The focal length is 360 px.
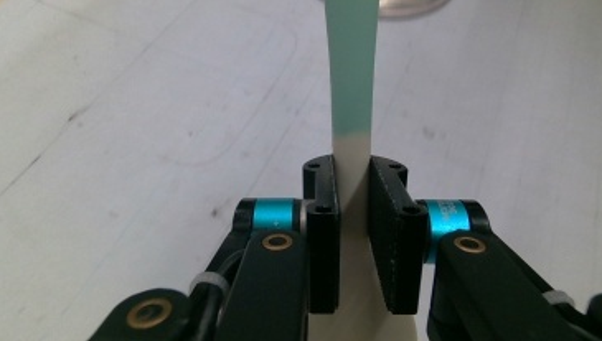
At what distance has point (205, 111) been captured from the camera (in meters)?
0.244

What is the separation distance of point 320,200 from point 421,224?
0.90 inches

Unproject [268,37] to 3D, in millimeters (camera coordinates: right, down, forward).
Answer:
(-25, -104, 280)

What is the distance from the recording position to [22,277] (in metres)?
0.190

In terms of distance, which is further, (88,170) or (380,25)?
(380,25)

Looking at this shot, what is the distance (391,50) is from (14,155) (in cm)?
26.5

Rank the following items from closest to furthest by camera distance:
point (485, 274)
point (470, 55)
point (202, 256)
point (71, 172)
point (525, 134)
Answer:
point (485, 274) → point (202, 256) → point (71, 172) → point (525, 134) → point (470, 55)

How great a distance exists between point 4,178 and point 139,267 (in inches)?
4.05

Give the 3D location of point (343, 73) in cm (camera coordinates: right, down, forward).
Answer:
(1.0, -2.3, 8.6)

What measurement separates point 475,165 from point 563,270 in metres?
0.077

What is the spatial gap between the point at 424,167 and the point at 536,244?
78 mm

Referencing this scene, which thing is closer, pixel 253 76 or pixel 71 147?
pixel 71 147

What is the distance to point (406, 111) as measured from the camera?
247 mm

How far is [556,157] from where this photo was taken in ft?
0.760

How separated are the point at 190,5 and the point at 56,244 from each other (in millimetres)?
205

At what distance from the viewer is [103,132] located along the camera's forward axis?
23.4 cm

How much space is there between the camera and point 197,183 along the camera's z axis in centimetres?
21.7

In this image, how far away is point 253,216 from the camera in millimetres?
82

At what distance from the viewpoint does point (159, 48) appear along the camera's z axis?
10.68 inches

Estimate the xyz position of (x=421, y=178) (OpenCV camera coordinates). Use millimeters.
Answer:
(76, 5, 221)

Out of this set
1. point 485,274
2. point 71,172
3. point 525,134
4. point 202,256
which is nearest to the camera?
point 485,274

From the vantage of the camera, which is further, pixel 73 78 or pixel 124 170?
pixel 73 78

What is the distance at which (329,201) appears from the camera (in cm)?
8.2
